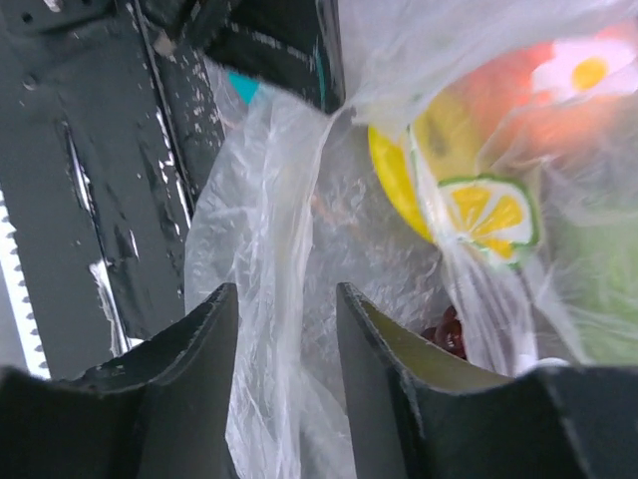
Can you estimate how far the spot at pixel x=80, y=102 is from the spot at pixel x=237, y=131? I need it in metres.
roughly 0.104 m
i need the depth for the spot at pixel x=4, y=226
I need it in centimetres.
roughly 26.3 cm
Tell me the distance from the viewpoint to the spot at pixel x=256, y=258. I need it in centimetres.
roughly 26.5 cm
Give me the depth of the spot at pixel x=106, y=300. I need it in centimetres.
roughly 26.3 cm
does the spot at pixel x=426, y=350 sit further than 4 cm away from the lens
yep
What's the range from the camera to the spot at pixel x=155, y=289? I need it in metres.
roughly 0.266 m
